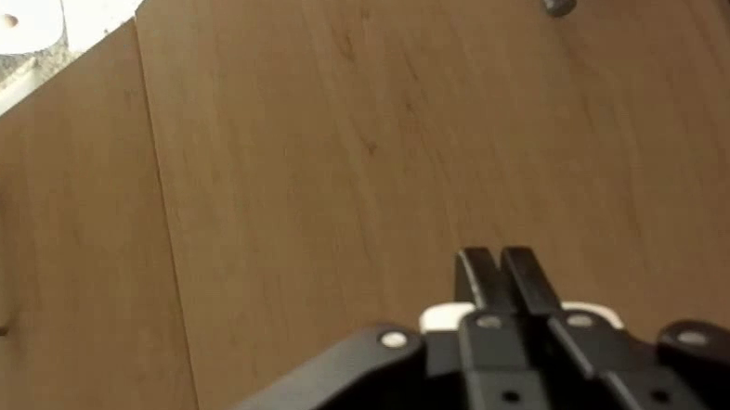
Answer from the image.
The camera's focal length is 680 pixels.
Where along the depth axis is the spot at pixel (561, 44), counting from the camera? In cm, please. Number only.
34.6
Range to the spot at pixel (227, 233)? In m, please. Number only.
0.477
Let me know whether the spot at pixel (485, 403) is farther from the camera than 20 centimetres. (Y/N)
N
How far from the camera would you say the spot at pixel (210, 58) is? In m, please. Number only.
0.508
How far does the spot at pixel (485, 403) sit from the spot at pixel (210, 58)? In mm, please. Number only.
454
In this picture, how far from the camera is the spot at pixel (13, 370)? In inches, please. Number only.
24.3
